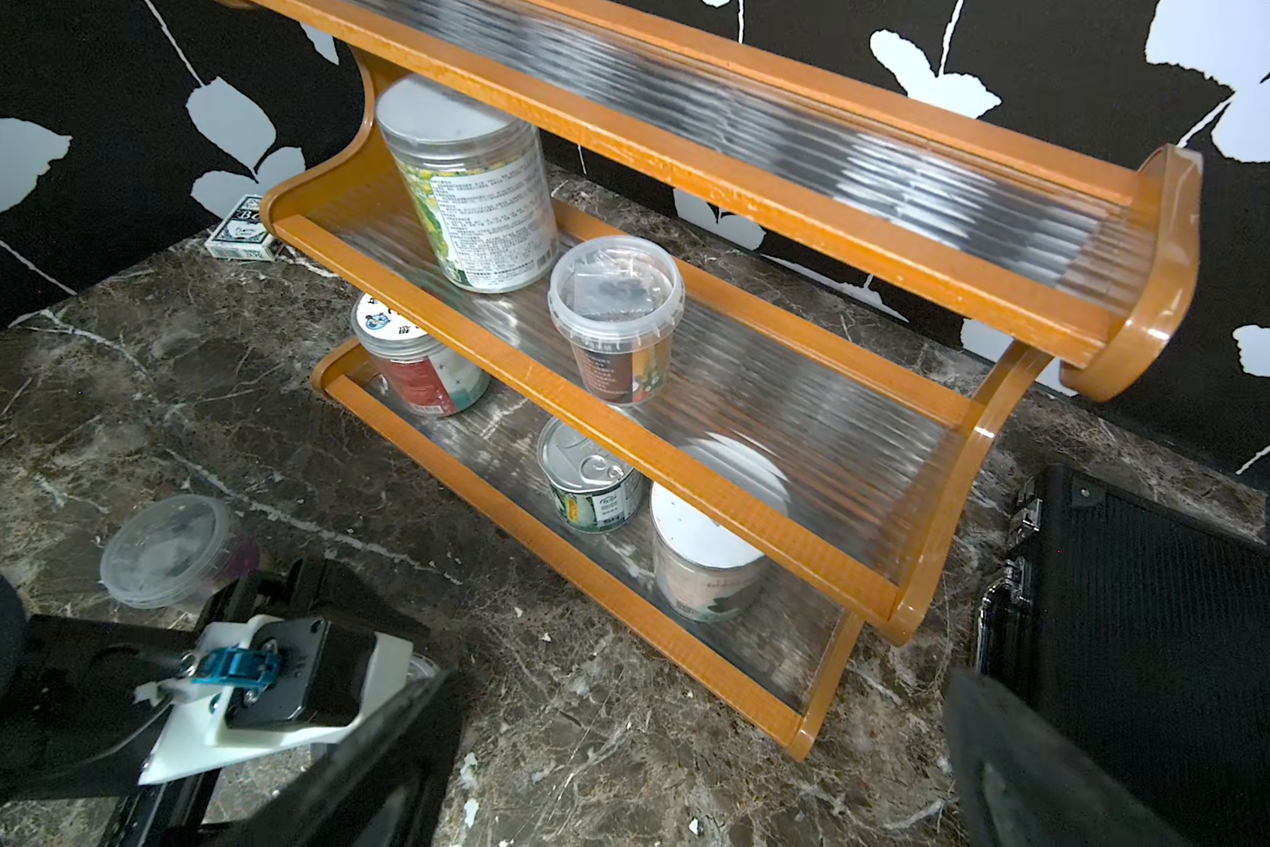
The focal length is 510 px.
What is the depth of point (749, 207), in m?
0.18
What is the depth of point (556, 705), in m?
0.34
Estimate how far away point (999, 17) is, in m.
0.39
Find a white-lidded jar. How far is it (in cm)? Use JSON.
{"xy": [463, 149], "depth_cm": 26.7}
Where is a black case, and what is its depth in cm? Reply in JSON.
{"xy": [1184, 645], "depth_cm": 32.5}
